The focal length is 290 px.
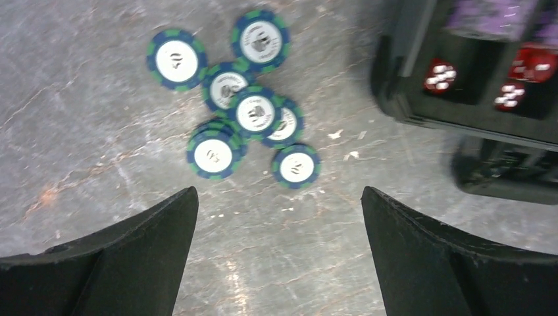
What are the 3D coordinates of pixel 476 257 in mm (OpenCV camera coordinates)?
(43, 22, 63)

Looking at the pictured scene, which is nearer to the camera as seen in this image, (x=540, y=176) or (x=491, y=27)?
(x=491, y=27)

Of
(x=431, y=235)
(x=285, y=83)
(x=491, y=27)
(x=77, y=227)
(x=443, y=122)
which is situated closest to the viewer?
(x=431, y=235)

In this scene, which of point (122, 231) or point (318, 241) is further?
point (318, 241)

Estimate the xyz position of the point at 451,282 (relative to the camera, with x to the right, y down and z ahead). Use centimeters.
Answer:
(4.2, 3.1, 7.1)

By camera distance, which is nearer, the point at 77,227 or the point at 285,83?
the point at 285,83

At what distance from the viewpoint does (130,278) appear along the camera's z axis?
0.271 ft

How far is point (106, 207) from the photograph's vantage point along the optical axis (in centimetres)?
23.1

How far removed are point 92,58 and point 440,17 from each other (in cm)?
21.5

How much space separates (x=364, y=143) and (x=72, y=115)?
22.0 centimetres

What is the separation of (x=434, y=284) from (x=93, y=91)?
0.225m

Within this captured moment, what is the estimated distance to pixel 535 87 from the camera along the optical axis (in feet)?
0.611

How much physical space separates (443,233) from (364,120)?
0.151m

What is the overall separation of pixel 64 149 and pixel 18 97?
0.140 feet

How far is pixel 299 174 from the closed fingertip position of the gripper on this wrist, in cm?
8.8

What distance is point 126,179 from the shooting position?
0.224 metres

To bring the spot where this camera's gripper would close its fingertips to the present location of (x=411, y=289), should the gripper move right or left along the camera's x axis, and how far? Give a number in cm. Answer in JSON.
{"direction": "right", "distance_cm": 4.4}

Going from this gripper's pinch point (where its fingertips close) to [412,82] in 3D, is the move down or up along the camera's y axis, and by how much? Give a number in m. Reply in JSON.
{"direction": "up", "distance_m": 0.063}

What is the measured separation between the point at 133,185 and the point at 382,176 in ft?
0.683

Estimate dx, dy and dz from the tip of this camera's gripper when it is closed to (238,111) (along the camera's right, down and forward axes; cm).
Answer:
(-3.1, -5.3, 5.7)

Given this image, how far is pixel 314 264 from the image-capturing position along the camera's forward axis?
11.02 inches

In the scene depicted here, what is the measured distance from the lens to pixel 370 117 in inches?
8.91

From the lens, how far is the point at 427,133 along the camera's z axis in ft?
0.778

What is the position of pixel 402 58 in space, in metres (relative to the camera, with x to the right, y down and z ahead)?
(0.069, -0.058, 0.163)

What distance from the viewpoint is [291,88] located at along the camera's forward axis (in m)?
0.211

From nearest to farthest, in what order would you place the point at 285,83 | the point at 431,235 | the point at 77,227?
the point at 431,235, the point at 285,83, the point at 77,227

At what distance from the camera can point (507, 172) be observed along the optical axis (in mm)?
241
